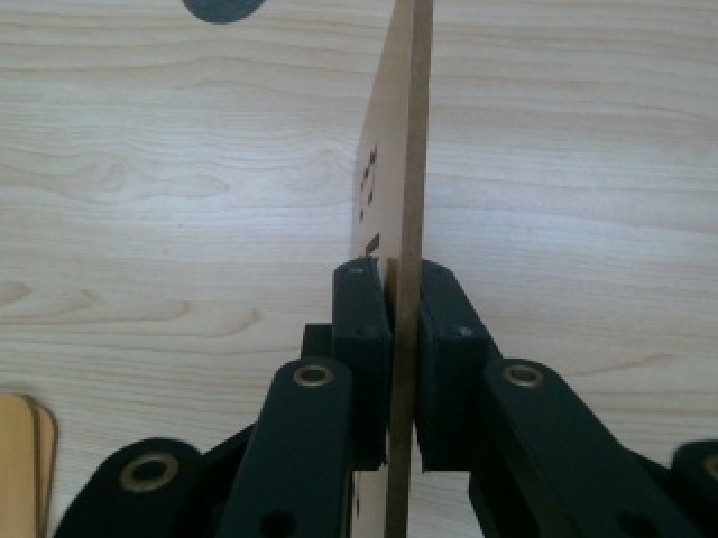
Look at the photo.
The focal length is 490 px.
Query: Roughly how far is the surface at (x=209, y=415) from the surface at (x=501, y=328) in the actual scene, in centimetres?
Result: 13.7 centimetres
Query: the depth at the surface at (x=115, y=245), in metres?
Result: 0.232 metres
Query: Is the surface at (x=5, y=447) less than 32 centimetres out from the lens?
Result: yes
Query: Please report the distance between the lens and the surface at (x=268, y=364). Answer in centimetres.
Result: 22.1 centimetres
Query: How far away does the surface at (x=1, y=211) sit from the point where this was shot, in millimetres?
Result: 238 millimetres
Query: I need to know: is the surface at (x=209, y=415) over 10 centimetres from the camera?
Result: yes
